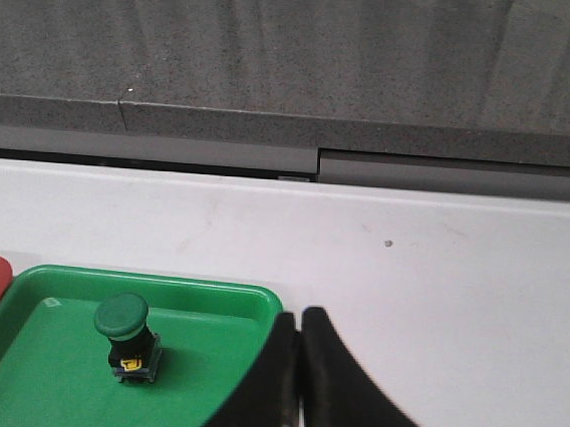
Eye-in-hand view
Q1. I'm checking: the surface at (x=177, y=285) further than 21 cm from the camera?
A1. yes

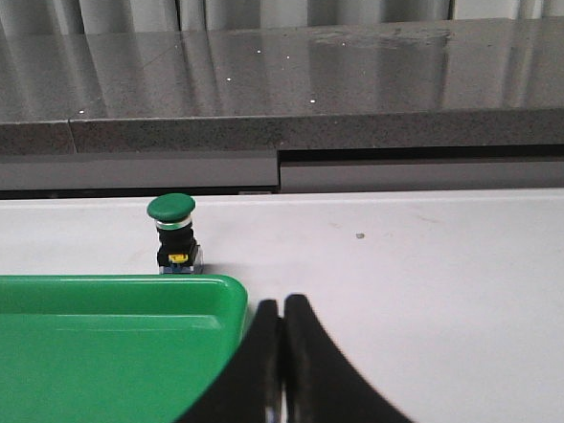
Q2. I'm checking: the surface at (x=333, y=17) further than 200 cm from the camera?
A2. no

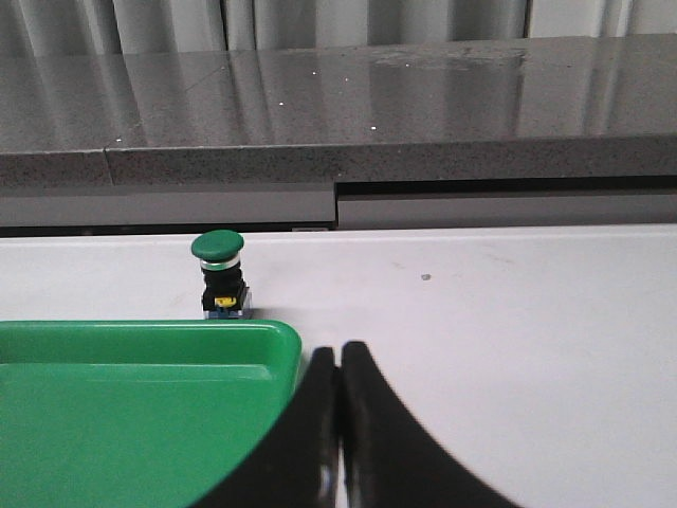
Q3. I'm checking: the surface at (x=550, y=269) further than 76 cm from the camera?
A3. no

